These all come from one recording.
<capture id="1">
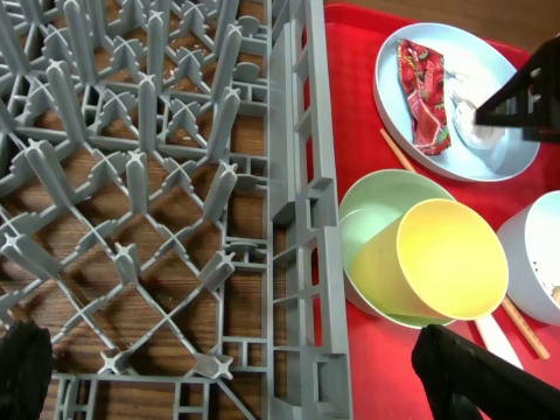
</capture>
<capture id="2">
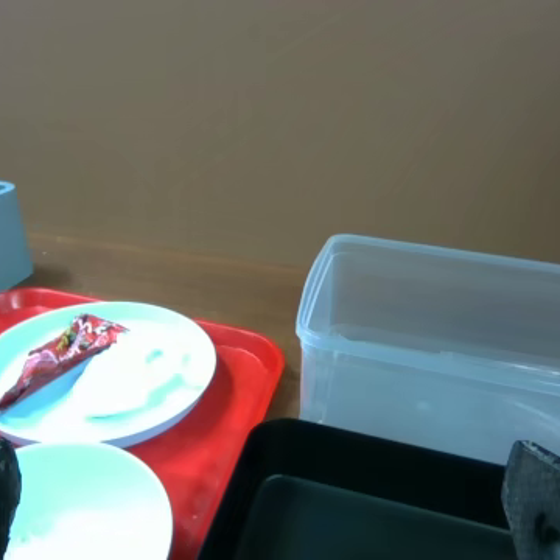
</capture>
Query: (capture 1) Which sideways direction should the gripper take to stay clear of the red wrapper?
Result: left
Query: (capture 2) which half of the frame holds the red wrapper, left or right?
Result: left
